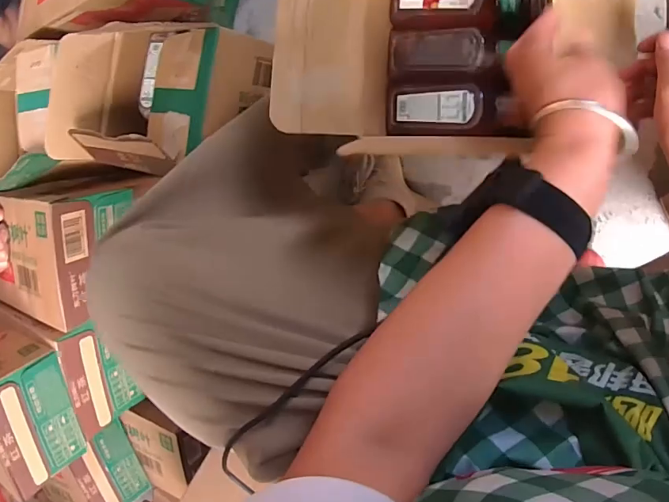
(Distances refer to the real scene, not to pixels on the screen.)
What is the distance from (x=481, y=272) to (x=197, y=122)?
38.2cm

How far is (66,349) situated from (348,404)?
24.27 inches

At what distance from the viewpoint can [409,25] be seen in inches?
18.20

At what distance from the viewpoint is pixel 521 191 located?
0.24 metres

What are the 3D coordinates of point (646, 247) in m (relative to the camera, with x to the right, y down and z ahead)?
(0.450, -0.007, 0.603)

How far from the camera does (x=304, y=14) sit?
1.341 feet

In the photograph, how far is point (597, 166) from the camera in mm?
243

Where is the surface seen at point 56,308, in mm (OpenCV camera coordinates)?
(-422, 80, 636)

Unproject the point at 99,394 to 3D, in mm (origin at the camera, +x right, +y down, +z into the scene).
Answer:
(-417, 233, 741)

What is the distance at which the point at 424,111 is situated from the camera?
0.46 m

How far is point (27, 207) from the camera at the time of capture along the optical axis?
0.63 m

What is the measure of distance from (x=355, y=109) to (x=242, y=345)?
22.3cm

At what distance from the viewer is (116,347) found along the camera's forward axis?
1.270 feet

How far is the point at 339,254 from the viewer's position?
1.562ft

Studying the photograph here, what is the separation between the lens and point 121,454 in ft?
3.00
